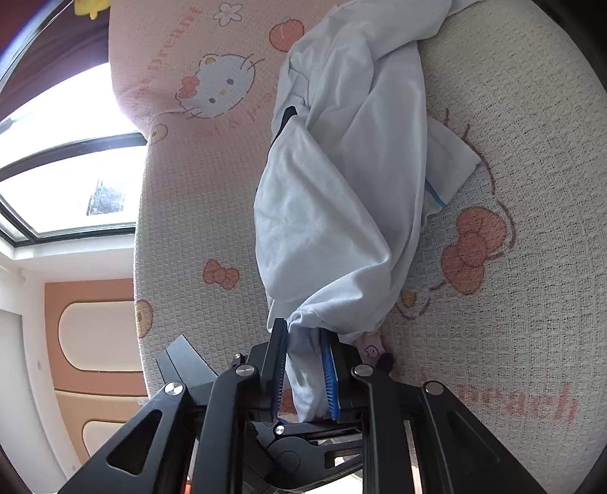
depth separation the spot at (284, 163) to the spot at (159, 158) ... 22 cm
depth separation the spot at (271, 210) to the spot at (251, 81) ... 18 cm
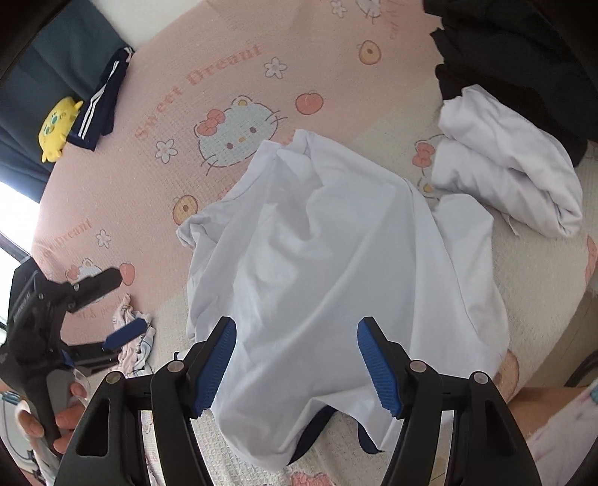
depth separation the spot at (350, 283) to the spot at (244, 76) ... 20 cm
